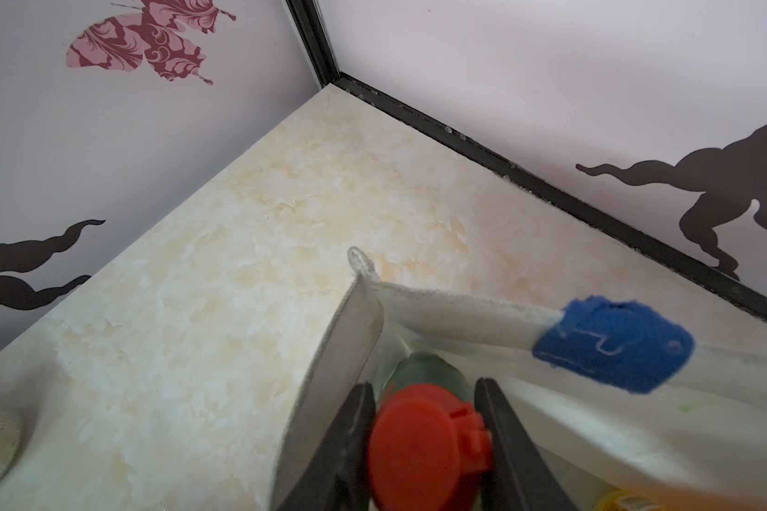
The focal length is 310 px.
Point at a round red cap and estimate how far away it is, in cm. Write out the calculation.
Pixel: (424, 450)
Opposite edges: (367, 447), (491, 447)
Size in pixels = 491 - 367 = 124 px
Physical size ≈ 2.8 cm
Distance from the camera = focal length × physical size / size in pixels = 310 × 2.8 / 124 = 7.0 cm
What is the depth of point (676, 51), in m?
0.254
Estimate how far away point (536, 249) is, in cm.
35.9
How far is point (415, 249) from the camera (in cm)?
37.3
